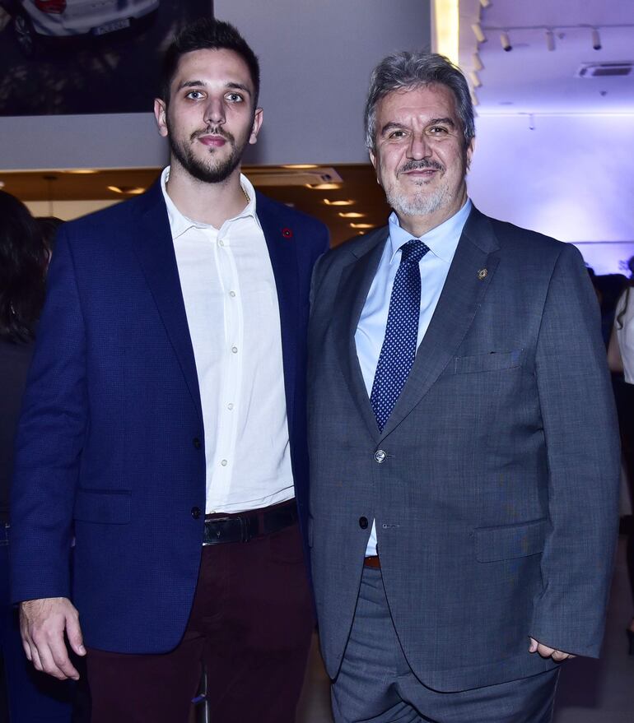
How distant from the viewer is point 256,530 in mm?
2234

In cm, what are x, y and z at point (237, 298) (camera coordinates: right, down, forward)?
(-19, -15, 228)

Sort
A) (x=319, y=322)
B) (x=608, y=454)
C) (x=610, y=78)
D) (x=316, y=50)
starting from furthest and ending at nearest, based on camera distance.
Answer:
1. (x=610, y=78)
2. (x=316, y=50)
3. (x=319, y=322)
4. (x=608, y=454)

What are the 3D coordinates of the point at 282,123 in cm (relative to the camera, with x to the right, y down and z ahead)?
(-21, -144, 566)

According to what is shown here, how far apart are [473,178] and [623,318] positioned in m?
9.05

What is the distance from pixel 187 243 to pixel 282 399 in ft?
1.48

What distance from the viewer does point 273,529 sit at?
2.27 metres

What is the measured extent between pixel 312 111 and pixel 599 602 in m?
4.22

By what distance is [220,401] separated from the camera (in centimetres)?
222

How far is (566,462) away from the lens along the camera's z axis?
201cm

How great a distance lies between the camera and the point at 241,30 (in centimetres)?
566

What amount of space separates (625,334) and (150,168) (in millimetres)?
3051

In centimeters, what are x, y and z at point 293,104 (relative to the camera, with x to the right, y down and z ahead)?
(-14, -155, 565)

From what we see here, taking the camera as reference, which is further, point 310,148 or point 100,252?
point 310,148

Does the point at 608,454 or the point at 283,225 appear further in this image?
the point at 283,225

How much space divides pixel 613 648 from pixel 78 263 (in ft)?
12.3

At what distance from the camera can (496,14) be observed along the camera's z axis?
9.05 meters

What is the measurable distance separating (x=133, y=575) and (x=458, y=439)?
2.64ft

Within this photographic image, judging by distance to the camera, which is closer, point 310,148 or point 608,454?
point 608,454

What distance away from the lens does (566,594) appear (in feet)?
6.57

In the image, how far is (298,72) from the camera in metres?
5.64

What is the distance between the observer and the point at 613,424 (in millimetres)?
2012

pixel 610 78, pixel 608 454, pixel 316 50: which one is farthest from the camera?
pixel 610 78
